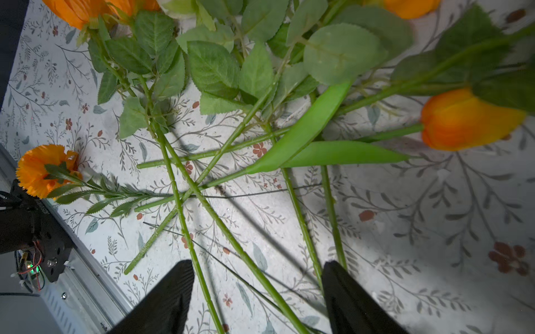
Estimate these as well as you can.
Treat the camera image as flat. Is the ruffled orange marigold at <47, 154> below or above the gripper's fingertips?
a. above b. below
a
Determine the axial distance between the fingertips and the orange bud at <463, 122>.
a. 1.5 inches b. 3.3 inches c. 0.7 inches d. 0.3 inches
a
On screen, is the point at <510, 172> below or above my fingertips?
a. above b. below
a
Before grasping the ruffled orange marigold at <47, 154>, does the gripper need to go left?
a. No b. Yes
b
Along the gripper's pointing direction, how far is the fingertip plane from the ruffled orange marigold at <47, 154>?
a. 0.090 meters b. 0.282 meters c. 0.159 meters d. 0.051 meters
c
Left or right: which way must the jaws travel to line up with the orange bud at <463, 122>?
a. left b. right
b
